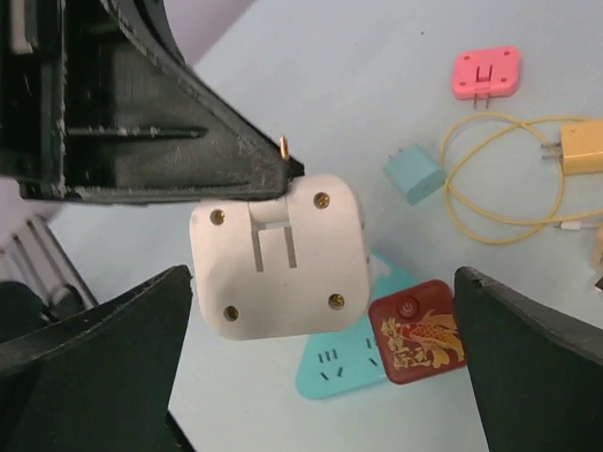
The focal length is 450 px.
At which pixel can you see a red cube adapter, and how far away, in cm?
[418,331], 27.9 cm

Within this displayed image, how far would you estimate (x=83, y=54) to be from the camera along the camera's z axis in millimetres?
168

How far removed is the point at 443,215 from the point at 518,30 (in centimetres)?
23.5

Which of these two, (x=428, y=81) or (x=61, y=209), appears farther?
(x=61, y=209)

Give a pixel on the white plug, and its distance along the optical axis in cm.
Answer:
(277,254), 16.2 cm

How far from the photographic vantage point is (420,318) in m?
0.282

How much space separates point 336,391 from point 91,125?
0.875ft

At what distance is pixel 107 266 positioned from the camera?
0.591 metres

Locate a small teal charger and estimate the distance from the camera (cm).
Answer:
(414, 173), 41.3 cm

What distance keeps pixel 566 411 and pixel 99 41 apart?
0.185 meters

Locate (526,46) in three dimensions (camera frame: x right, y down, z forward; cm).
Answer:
(23.6, -18.8, 45.6)

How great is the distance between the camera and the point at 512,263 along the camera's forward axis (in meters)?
0.361

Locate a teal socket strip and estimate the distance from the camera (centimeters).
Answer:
(337, 366), 35.3 centimeters

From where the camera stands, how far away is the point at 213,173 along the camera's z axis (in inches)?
6.43

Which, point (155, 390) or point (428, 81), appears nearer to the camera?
point (155, 390)

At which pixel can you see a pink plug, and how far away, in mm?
[487, 70], 444 mm

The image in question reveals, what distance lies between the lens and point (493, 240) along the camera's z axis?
1.229ft

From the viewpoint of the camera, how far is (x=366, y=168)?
1.561ft

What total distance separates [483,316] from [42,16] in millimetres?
172

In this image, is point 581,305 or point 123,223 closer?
point 581,305

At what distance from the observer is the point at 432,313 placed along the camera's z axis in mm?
279

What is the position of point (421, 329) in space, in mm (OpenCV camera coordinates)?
(76, 65, 279)

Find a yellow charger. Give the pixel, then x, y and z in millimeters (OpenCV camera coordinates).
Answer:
(590, 144), at (235, -66, 349)
